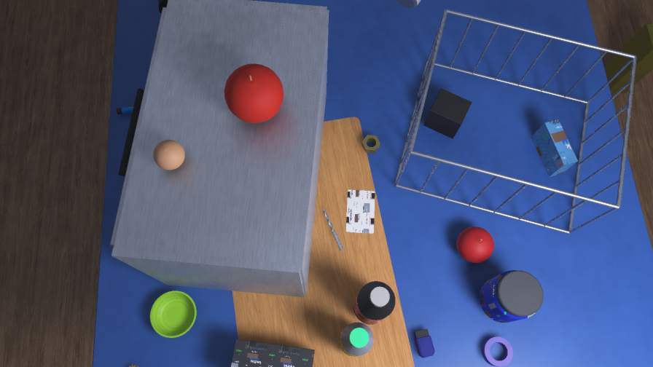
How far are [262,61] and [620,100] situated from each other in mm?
1670

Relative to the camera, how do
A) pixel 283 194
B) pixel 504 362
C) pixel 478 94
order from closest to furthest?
pixel 283 194 → pixel 504 362 → pixel 478 94

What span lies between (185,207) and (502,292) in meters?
0.54

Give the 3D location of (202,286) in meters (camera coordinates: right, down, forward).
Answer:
(-0.226, 0.187, 0.970)

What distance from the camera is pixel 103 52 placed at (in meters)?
2.02

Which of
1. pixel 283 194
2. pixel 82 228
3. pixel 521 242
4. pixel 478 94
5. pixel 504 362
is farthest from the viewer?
pixel 82 228

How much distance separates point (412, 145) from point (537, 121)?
0.38 meters

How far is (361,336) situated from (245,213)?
0.902 ft

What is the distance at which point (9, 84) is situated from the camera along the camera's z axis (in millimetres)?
1972

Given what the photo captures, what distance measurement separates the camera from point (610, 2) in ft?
6.98

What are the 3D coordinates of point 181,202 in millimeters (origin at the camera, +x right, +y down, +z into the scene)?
(-205, 26, 752)

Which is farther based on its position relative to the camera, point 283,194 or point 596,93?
point 596,93

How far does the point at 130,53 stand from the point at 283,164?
0.58 meters

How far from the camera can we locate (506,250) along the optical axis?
1.03m

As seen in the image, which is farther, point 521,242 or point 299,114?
point 521,242

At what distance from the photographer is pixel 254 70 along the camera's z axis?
2.415ft

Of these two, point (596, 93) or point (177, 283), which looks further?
point (596, 93)

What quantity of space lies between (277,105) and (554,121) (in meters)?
0.58

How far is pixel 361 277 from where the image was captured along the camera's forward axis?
100.5cm

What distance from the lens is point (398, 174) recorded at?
1.06 meters

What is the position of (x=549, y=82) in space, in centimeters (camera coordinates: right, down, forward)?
(45.7, -20.7, 109.6)

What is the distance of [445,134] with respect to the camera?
1095 mm

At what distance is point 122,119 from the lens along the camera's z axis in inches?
43.40
